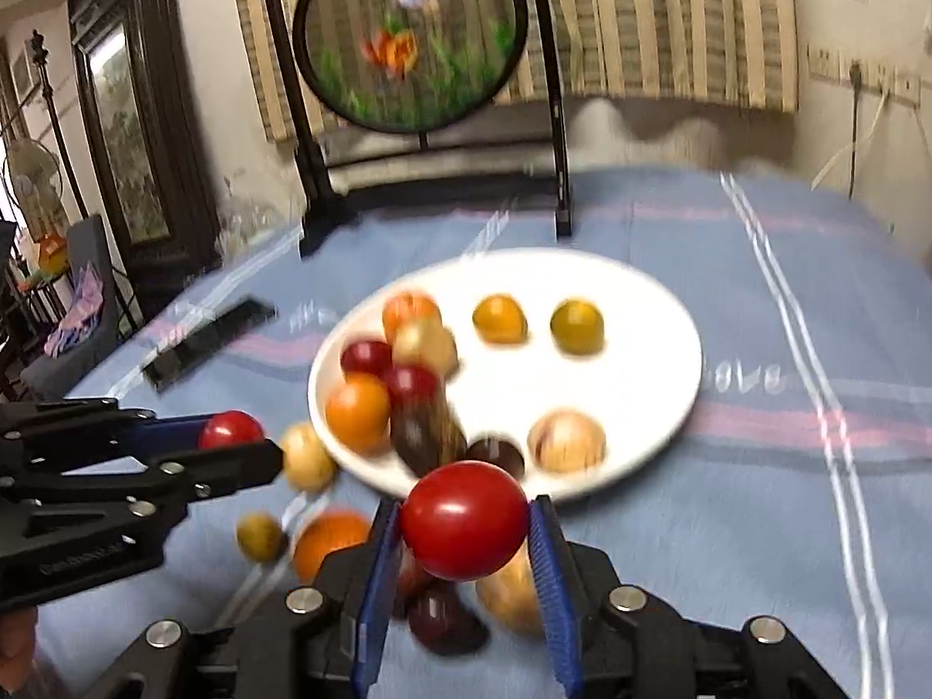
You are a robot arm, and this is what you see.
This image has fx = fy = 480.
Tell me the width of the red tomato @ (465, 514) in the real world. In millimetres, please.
The real width of the red tomato @ (465, 514) is roughly 30 mm.
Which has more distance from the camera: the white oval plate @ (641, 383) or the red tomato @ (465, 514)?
Of the red tomato @ (465, 514) and the white oval plate @ (641, 383), the more remote from the camera is the white oval plate.
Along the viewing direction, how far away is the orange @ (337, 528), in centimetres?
From where the picture was taken, the orange @ (337, 528) is about 20.8 cm away.
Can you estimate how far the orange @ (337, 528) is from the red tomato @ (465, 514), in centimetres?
The direct distance between the red tomato @ (465, 514) and the orange @ (337, 528) works out to 12.6 cm.
